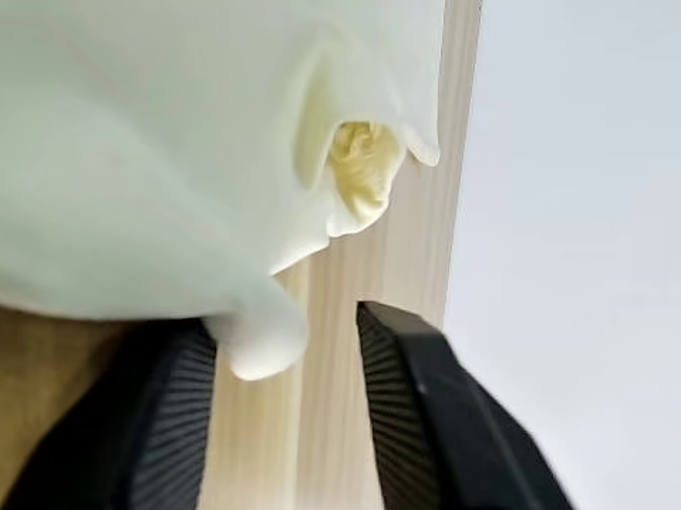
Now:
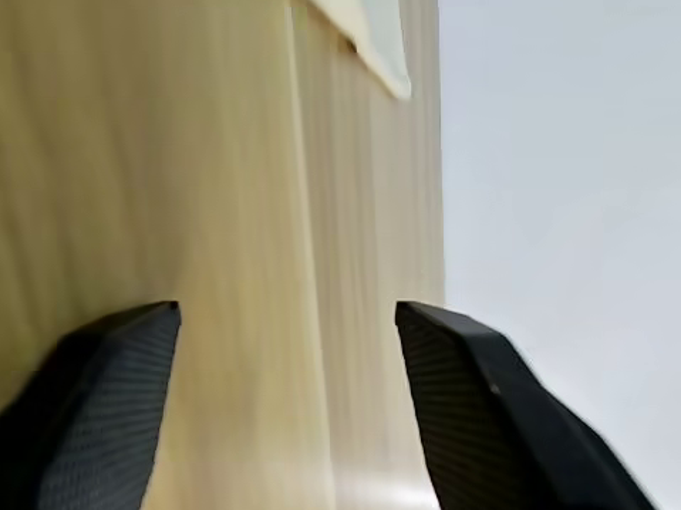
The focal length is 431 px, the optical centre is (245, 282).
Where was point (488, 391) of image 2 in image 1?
on the gripper
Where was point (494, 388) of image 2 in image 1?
on the gripper
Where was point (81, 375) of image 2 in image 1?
on the gripper
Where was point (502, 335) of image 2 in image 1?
on the gripper
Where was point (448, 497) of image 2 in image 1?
on the gripper
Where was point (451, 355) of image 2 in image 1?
on the gripper
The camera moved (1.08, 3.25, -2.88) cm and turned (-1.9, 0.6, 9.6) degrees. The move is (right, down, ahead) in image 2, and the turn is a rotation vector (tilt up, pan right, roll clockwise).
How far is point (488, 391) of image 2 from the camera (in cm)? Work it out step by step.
Same point in image 1: it moves with the camera, so can't triangulate
Depth ≈ 6.2 cm
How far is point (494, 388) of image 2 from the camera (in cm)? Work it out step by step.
Same point in image 1: it moves with the camera, so can't triangulate
Depth ≈ 6.2 cm
